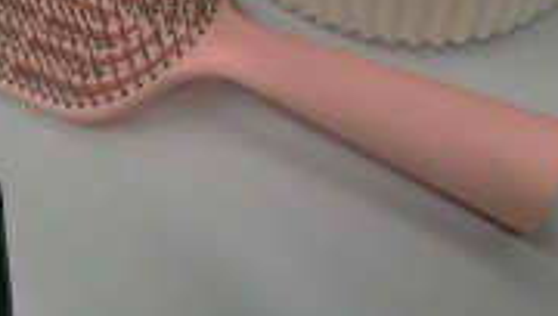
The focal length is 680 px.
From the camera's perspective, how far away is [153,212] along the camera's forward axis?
7.45 inches

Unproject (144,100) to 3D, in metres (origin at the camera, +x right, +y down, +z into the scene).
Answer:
(-0.040, -0.017, 0.197)

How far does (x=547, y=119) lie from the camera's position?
16.9 cm

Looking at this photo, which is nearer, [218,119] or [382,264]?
[382,264]

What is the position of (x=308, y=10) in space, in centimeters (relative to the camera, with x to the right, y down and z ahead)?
(0.9, -4.7, 21.7)

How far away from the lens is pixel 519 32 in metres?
0.219

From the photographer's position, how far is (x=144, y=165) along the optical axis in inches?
7.80

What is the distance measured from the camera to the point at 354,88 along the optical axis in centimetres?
18.1

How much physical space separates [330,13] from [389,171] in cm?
5.6

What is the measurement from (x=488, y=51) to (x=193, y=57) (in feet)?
0.306

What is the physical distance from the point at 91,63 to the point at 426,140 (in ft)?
0.333

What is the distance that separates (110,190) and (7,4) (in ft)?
0.263

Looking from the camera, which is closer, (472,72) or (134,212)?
(134,212)

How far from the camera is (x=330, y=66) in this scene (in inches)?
7.28

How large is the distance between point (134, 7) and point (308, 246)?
0.097 meters

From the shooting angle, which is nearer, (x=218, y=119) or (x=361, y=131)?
(x=361, y=131)

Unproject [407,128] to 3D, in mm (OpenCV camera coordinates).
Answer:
(33, -8, 176)

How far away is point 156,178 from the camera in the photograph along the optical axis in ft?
0.642

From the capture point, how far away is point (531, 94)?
0.205 meters

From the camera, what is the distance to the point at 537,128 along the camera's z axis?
167 mm

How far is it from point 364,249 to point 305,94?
45 mm
